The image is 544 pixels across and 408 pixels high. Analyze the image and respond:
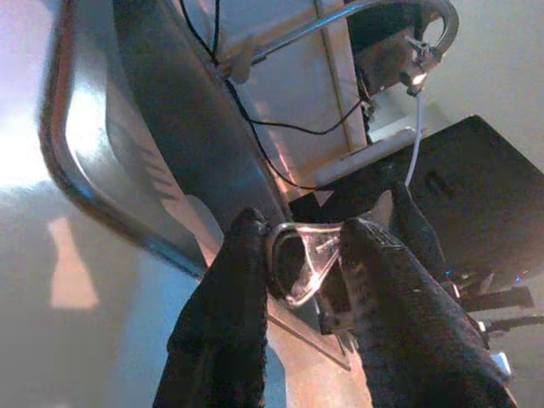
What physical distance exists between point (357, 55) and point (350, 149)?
245 millimetres

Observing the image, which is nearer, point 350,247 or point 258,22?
point 350,247

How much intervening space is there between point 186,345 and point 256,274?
0.021 metres

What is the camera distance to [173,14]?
437mm

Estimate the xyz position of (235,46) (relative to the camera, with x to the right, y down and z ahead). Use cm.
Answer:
(-6.3, -25.0, 54.5)

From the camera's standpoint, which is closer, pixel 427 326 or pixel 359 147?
pixel 427 326

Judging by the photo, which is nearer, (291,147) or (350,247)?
(350,247)

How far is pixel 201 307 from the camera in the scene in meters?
0.067

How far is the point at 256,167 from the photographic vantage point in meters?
0.622

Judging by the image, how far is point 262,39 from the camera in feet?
1.810

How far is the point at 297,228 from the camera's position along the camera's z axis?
0.100 meters

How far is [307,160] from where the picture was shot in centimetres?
84.0

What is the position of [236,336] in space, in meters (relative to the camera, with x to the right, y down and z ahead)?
(-0.007, 0.024, 0.062)

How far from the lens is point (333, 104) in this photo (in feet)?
2.388

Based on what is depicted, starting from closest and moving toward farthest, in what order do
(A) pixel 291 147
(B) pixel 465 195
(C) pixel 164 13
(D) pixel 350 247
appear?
(D) pixel 350 247
(C) pixel 164 13
(B) pixel 465 195
(A) pixel 291 147

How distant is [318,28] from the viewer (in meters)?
0.495

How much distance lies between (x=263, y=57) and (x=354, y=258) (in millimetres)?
474

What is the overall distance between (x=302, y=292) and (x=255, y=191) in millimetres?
523

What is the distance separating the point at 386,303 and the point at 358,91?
26.91 inches

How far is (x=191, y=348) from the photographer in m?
0.061

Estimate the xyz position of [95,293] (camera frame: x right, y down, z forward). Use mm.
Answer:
(-48, 24, 92)

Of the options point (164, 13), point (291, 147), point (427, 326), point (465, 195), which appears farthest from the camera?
point (291, 147)

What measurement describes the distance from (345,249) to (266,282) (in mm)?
26
